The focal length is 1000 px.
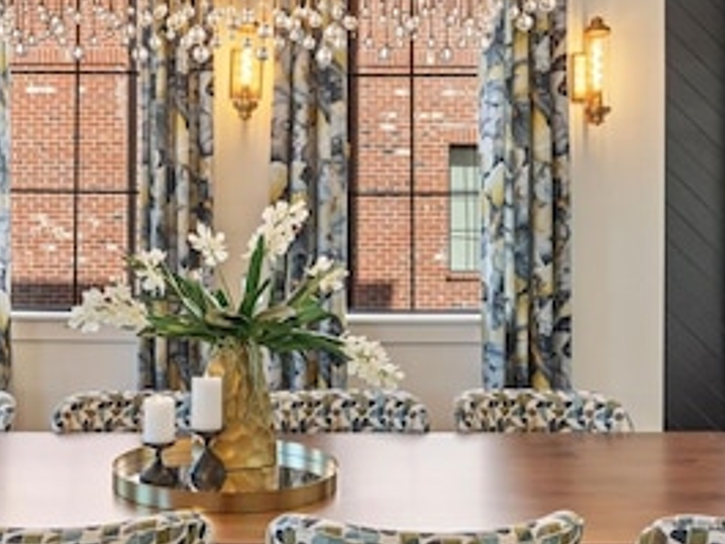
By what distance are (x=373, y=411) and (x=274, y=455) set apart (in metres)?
0.92

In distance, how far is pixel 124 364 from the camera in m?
4.26

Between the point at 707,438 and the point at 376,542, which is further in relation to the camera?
the point at 707,438

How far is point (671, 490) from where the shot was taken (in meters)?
2.50

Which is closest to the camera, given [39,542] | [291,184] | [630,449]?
[39,542]

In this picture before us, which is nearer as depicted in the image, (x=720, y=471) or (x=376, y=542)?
(x=376, y=542)

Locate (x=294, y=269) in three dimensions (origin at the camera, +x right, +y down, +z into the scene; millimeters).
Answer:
(-295, -12, 4198)

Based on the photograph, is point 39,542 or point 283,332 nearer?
point 39,542

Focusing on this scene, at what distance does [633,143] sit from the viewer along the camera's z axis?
442 centimetres

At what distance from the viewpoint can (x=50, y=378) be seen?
4211mm

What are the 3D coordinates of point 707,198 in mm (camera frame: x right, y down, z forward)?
(1666, -363, 5142)

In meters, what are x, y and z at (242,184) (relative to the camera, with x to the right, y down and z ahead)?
(-0.52, -0.37, 4.24)

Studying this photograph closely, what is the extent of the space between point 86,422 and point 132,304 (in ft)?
3.13

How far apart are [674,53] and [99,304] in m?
3.66

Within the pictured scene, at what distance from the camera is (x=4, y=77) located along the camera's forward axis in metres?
4.06

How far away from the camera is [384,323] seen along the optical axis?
4.37 m

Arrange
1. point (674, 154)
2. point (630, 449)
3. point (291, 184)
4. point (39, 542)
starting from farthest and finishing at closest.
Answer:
1. point (674, 154)
2. point (291, 184)
3. point (630, 449)
4. point (39, 542)

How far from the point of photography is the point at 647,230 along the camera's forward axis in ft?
14.6

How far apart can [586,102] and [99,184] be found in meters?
2.13

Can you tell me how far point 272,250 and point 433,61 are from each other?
2371mm

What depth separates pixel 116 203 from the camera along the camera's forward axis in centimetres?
441

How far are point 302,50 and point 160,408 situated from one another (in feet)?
7.16

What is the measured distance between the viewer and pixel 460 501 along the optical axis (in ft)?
7.65
